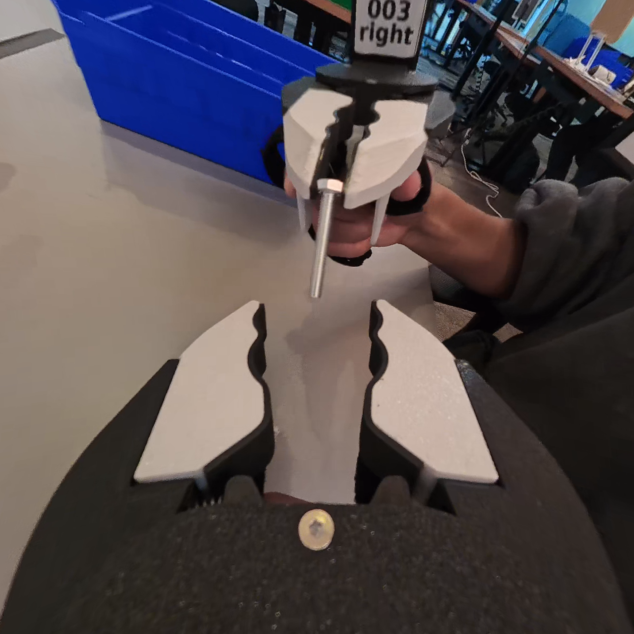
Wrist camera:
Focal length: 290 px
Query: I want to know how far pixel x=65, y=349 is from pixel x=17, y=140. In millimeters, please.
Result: 255mm.
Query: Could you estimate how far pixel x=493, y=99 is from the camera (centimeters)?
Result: 240.0cm.
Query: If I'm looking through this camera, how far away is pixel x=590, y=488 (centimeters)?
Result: 23.5cm.
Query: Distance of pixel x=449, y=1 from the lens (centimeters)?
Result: 417.8cm.
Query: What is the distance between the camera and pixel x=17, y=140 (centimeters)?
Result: 30.5cm.
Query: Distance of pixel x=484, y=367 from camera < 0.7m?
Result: Yep.
